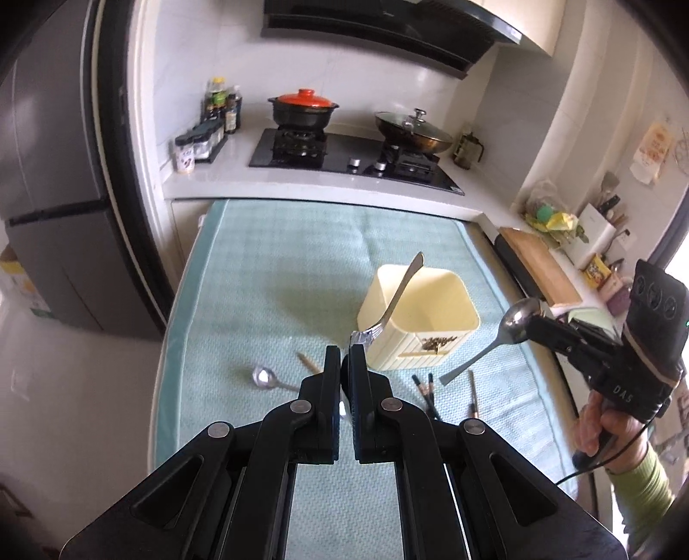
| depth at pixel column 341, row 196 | 73 cm |
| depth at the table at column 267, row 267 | 54 cm |
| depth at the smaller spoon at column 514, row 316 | 17 cm |
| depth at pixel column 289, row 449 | 6 cm |
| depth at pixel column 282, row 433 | 7 cm |
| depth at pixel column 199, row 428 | 31 cm |
